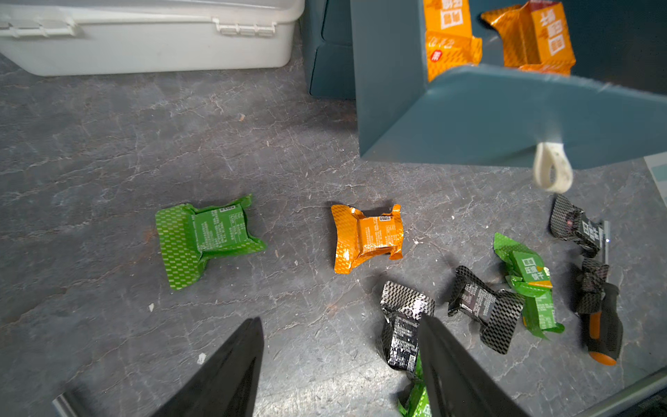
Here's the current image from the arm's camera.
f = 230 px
From the camera, how far is the orange cookie @ (366, 236)?
around 24.6 centimetres
How much farther than the green cookie @ (207, 238) is point (516, 252) from the camera?
around 8.2 centimetres
Who's closer to the camera, point (309, 212) or point (438, 129)?
point (438, 129)
